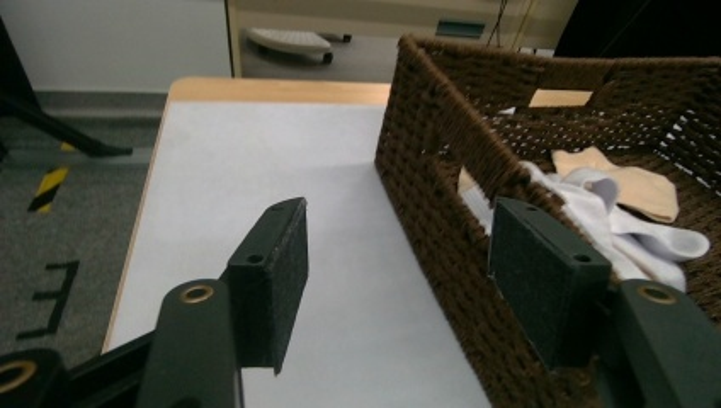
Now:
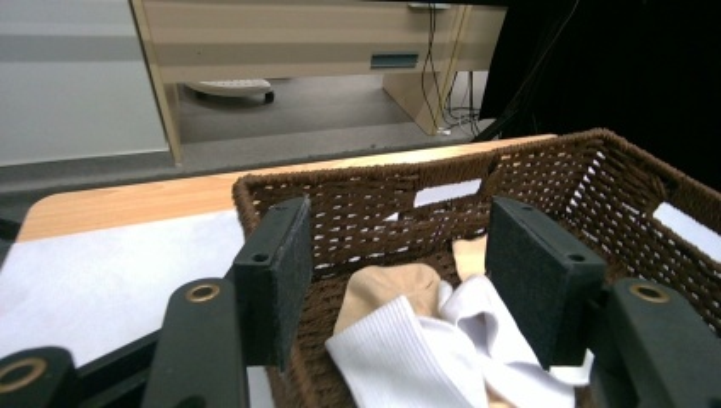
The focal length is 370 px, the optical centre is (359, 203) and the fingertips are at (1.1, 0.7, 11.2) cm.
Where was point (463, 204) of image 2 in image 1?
[571, 113]
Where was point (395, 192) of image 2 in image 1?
[519, 83]
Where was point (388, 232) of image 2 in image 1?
[504, 124]
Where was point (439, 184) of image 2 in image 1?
[556, 85]
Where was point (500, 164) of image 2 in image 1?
[615, 75]
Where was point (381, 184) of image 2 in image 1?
[511, 71]
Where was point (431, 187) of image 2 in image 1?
[547, 88]
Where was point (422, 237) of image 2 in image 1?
[531, 136]
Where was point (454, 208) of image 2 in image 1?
[563, 115]
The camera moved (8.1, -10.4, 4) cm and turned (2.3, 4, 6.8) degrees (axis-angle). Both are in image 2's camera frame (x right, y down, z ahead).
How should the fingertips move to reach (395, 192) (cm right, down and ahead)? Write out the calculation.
Same point in image 1: (519, 83)
Lens distortion: small
With the camera's turn undone = (519, 83) rotated by (-2.3, -4, -6.8) degrees = (474, 86)
Parallax in y = 86 - 192 = -106 px
Pixels from centre = 86 - 203 = -117 px
Depth = (focal length · move down - pixels from centre · move ahead) / parallax = (370 · (-10.4) - (-117) · 4) / (-106) = (-3848 - (-468)) / (-106) = -3380 / (-106) = 31.9 cm
Right of the camera = (x - centre x) · depth / focal length = (395 - 359) · 31.9 / 370 = 3.1 cm
Down from the camera = (y - centre y) · depth / focal length = (192 - 203) · 31.9 / 370 = -0.9 cm
Offset = (right, down, depth) - fingertips = (3.1, -0.9, 31.9) - (1.1, 0.7, 11.2) = (2.0, -1.6, 20.7) cm
Between the fingers? no
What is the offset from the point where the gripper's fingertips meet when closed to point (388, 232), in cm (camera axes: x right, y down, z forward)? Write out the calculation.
Same point in image 1: (504, 124)
Lens distortion: small
With the camera's turn undone = (504, 124) rotated by (-2.3, -4, -6.8) degrees = (465, 126)
Parallax in y = 126 - 232 = -106 px
Pixels from centre = 126 - 203 = -77 px
Depth = (focal length · move down - pixels from centre · move ahead) / parallax = (370 · (-10.4) - (-77) · 4) / (-106) = (-3848 - (-308)) / (-106) = -3540 / (-106) = 33.4 cm
Right of the camera = (x - centre x) · depth / focal length = (388 - 359) · 33.4 / 370 = 2.6 cm
Down from the camera = (y - centre y) · depth / focal length = (232 - 203) · 33.4 / 370 = 2.6 cm
Offset = (right, down, depth) - fingertips = (2.6, 2.6, 33.4) - (1.1, 0.7, 11.2) = (1.5, 1.9, 22.2) cm
Between the fingers? no
